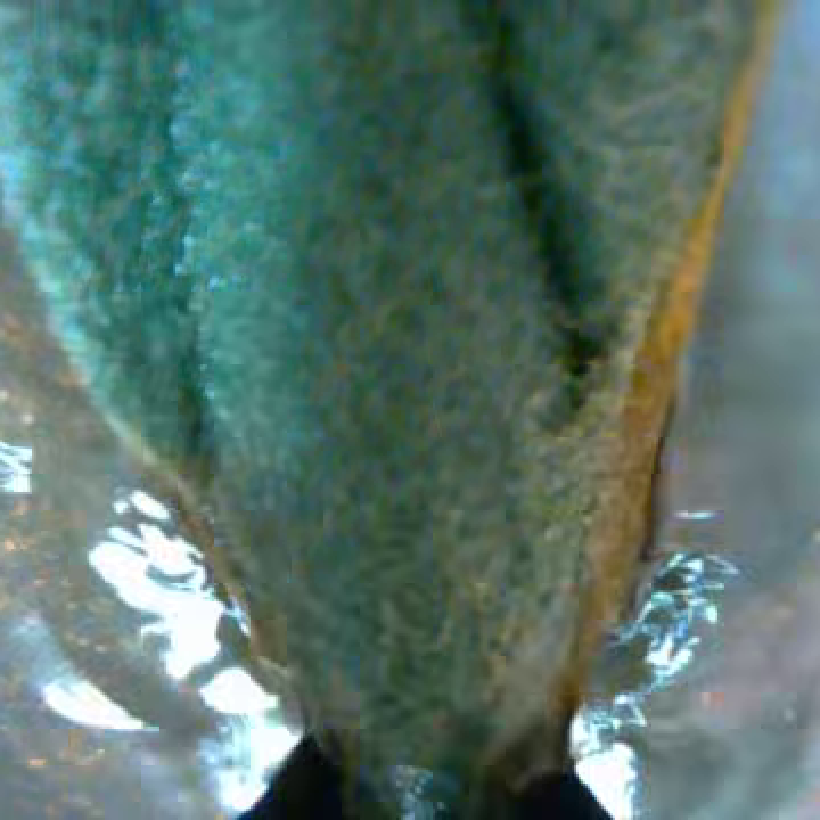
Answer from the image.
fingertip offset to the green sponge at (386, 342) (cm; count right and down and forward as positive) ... [-0.3, -5.0, -1.3]
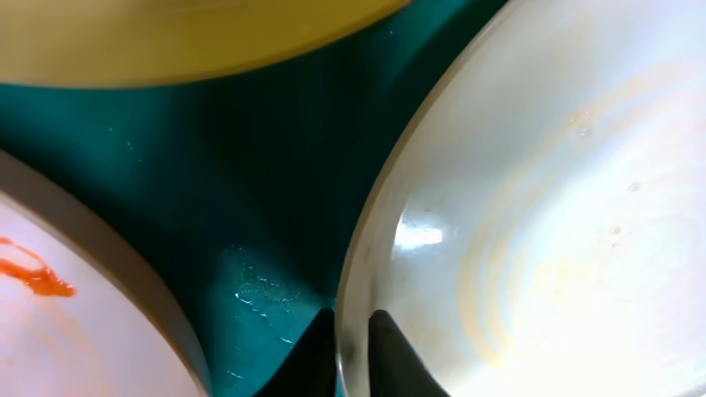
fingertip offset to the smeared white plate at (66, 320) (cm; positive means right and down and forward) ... [-7.2, -0.5, -0.3]
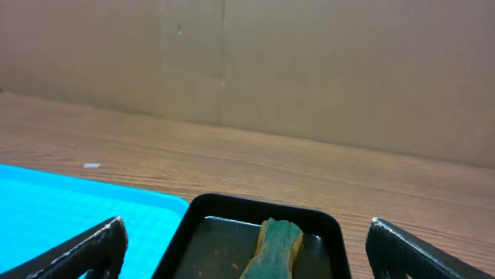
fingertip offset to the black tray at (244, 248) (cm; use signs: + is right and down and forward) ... [-0.3, +17.8, +15.1]
